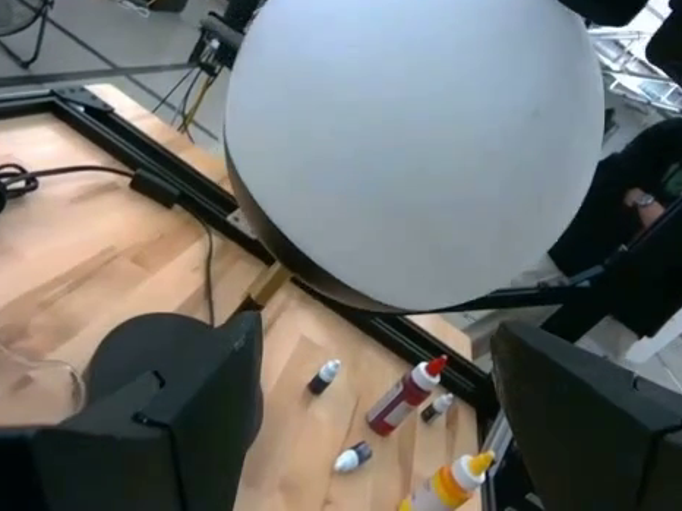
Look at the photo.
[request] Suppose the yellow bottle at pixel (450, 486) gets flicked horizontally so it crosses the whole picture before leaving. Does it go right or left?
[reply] left
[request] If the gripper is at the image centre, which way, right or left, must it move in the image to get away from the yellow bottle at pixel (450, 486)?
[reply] left
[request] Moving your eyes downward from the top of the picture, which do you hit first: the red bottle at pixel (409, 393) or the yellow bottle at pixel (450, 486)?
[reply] the red bottle
